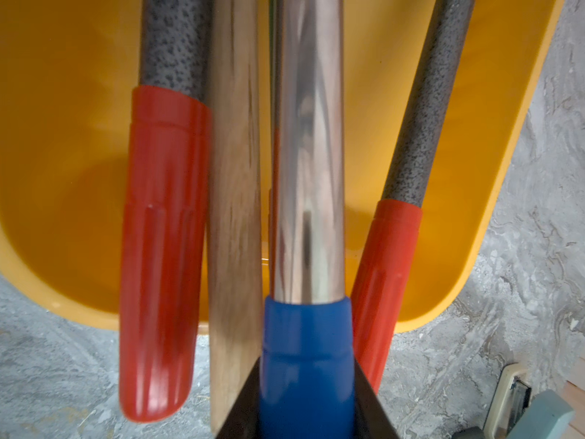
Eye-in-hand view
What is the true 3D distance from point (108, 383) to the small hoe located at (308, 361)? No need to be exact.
~21 cm.
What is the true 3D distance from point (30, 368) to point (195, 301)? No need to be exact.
~16 cm.
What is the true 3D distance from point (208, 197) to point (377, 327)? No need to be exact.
~10 cm.
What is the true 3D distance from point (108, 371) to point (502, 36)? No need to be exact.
~35 cm.
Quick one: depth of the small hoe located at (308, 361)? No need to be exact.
~5 cm.
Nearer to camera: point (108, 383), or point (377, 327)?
Point (377, 327).
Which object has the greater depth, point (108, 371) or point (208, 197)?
Point (108, 371).
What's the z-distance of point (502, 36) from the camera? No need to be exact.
~16 cm.
